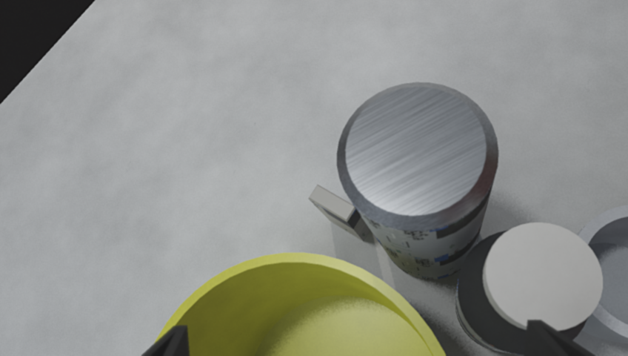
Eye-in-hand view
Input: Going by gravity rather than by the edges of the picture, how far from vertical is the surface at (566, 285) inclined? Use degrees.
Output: 90
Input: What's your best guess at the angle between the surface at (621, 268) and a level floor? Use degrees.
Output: 0
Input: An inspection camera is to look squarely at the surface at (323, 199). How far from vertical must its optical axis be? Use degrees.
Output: 0
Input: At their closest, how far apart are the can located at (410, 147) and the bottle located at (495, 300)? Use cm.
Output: 0.5
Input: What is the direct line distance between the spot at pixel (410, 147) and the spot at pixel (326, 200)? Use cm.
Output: 9.6
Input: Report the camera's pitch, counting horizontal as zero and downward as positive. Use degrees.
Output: 66
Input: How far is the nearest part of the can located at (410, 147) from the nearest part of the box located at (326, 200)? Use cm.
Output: 0.7
